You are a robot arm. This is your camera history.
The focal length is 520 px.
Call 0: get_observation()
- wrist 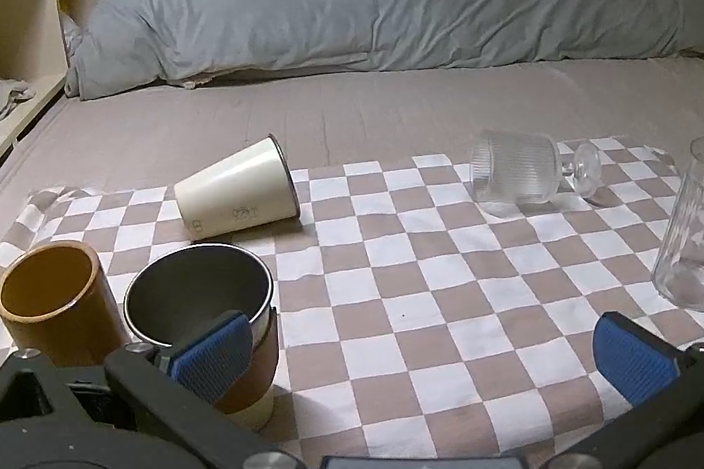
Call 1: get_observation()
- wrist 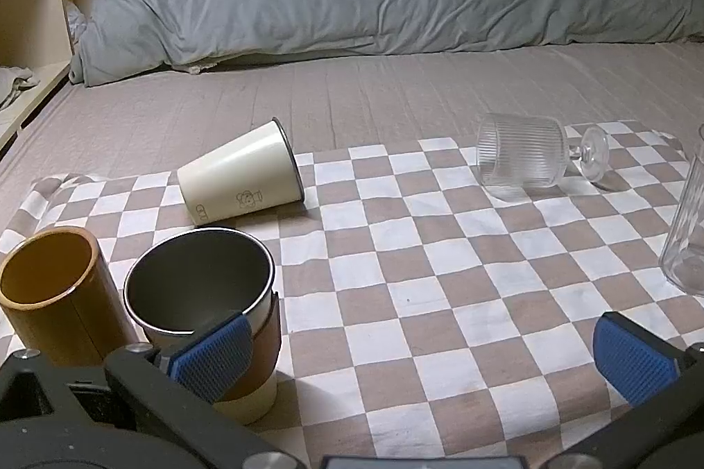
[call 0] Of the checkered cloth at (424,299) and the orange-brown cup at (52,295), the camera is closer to the orange-brown cup.
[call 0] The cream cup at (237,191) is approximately 0.069 m in width.
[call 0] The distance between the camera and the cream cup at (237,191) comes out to 0.444 m.
